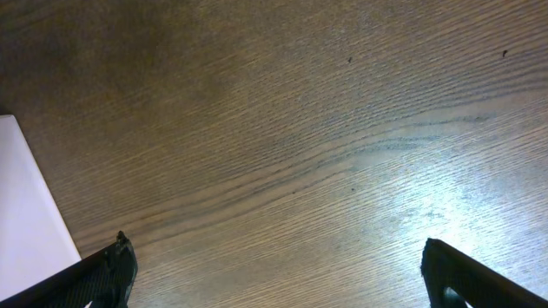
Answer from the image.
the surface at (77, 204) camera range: 203 millimetres
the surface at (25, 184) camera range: 185 millimetres
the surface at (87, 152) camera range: 194 millimetres
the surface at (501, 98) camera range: 191 millimetres
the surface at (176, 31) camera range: 176 millimetres
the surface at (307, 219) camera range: 210 millimetres
